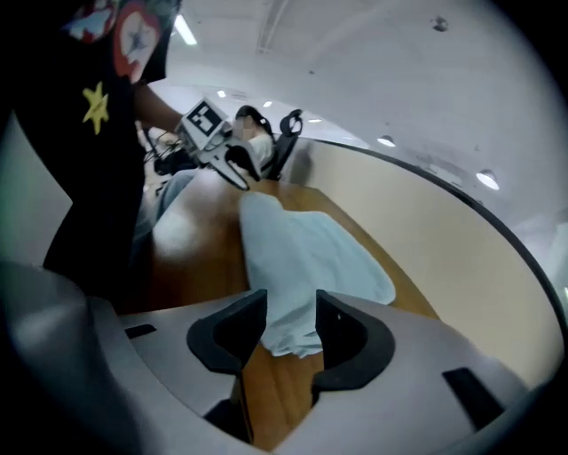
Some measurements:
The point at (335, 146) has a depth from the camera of 589 mm.
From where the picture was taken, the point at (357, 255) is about 296 mm away.
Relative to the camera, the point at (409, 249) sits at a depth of 299 mm.
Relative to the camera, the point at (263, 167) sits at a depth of 746 mm.
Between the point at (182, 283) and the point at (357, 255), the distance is 339 mm.
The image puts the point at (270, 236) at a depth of 264 mm.
